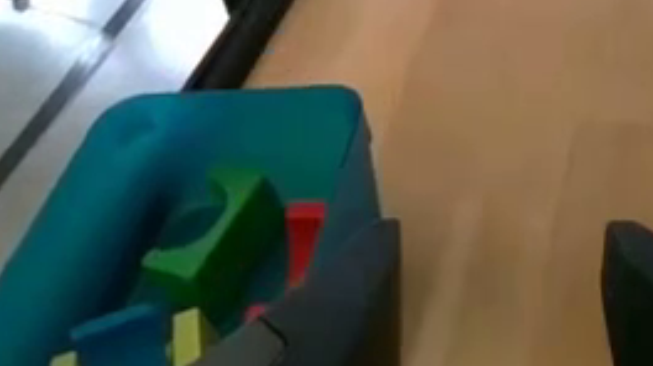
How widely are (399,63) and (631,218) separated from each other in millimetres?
166

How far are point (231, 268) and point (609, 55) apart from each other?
0.705 feet

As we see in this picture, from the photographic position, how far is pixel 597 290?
1.007 ft

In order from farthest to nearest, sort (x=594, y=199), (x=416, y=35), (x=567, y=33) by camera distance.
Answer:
(x=416, y=35), (x=567, y=33), (x=594, y=199)

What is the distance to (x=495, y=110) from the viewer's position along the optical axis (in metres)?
0.393

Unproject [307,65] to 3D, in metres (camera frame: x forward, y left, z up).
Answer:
(0.461, 0.009, 0.068)

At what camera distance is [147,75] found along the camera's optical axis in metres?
2.172

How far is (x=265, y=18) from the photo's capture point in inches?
19.36

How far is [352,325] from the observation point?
7.5cm

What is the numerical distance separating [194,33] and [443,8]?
186.9 cm

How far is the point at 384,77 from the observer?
43.5 centimetres

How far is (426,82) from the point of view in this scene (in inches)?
16.59

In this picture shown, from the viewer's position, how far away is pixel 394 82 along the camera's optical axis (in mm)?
429

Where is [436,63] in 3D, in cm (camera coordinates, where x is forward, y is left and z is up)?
(43.0, -6.1, 6.6)

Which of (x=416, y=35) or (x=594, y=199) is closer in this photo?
(x=594, y=199)

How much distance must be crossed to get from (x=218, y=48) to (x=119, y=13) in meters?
2.081

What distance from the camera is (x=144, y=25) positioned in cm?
236.1

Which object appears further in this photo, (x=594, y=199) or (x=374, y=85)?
(x=374, y=85)

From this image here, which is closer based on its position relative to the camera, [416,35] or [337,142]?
[337,142]

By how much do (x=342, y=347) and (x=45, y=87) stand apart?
7.649 ft

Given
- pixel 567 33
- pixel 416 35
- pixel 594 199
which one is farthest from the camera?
pixel 416 35

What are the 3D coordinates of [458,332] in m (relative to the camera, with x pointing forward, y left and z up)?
(0.313, -0.052, -0.058)

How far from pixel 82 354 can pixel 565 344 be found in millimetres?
177
